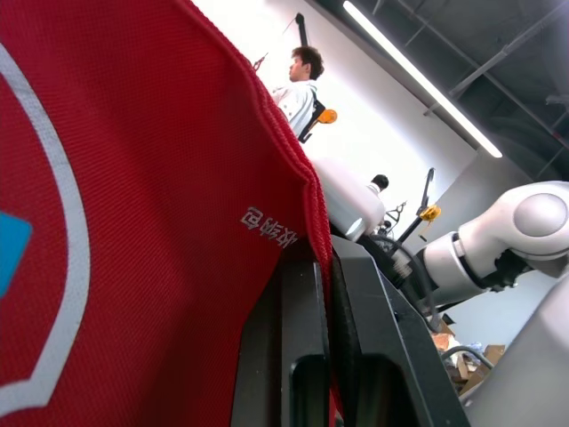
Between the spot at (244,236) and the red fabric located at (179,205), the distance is 21 mm.
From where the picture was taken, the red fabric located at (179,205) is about 100 mm away.
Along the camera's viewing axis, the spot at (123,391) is 90 mm out.
